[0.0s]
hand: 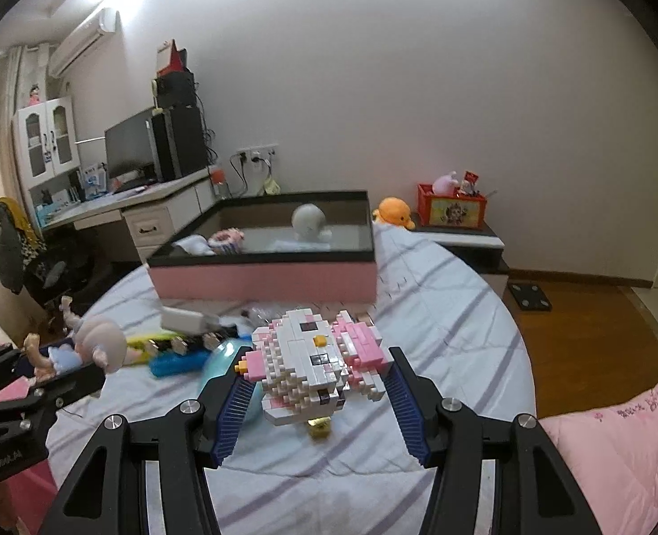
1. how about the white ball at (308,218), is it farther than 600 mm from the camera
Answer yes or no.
no
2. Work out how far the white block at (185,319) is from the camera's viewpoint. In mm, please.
226 mm
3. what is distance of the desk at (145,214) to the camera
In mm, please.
1033 mm
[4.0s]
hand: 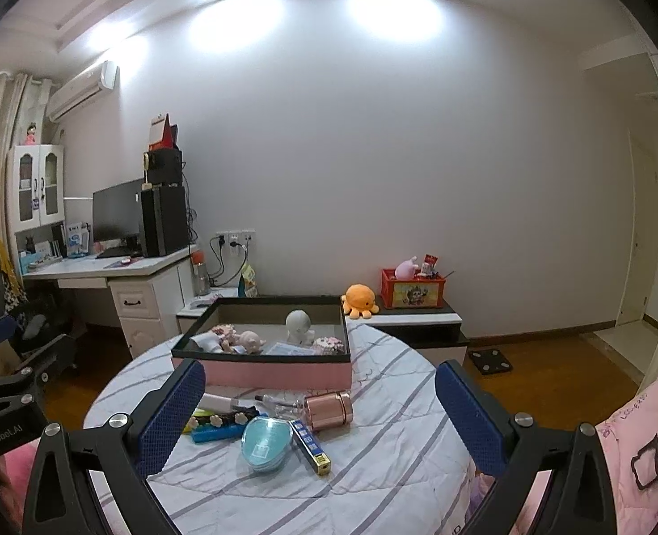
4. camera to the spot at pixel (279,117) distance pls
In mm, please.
1381 mm
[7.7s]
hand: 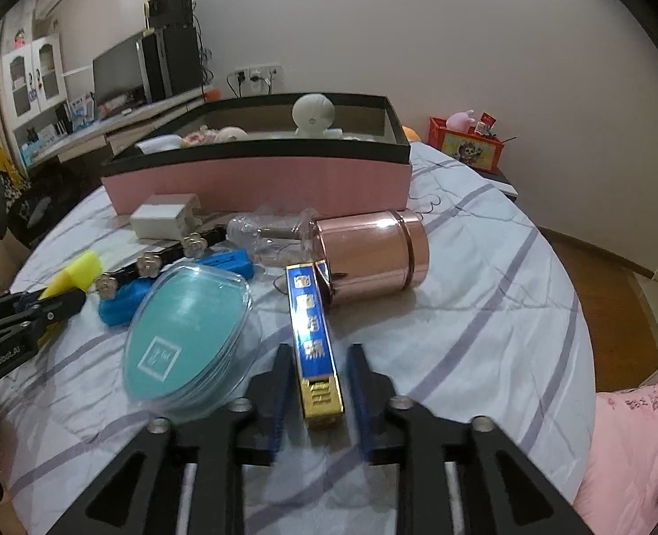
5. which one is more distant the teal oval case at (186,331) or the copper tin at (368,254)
the copper tin
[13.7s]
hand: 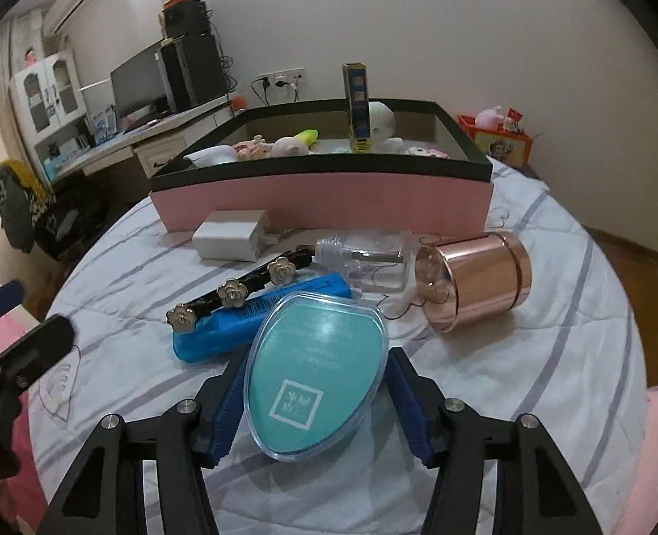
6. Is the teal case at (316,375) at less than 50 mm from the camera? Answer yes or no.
no
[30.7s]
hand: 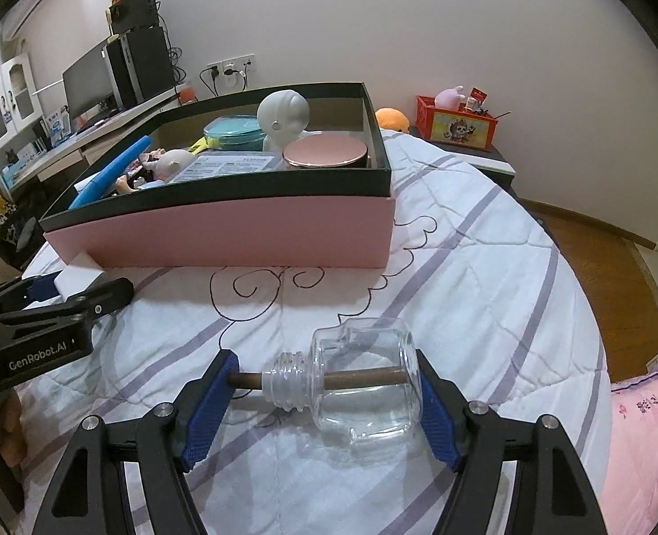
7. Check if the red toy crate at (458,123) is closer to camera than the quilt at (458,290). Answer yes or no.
no
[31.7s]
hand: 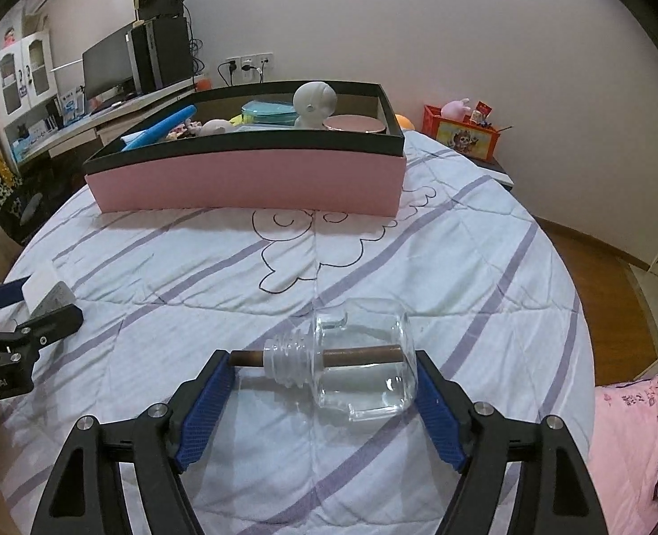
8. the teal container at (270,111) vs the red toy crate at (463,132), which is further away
the red toy crate
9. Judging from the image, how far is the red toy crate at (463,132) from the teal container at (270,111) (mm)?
1032 mm
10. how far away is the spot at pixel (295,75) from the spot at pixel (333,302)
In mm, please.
1333 mm
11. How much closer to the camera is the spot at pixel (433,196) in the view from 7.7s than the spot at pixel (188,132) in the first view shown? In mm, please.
929 mm
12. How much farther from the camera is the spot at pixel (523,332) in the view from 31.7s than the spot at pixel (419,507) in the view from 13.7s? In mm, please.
47 mm
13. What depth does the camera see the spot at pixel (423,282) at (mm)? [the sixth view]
143 mm
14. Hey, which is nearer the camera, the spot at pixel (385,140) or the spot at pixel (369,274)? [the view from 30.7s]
the spot at pixel (369,274)
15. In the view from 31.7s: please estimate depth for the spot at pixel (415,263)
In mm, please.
152 mm
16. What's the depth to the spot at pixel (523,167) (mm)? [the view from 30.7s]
1183 mm
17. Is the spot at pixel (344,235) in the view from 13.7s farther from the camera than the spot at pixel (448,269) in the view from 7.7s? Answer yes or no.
yes
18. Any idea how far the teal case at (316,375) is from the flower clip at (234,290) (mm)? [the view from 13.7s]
67 mm
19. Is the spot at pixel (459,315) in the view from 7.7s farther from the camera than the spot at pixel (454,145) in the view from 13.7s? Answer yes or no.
no
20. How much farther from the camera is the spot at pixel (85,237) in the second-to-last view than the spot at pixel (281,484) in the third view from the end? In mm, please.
59 mm
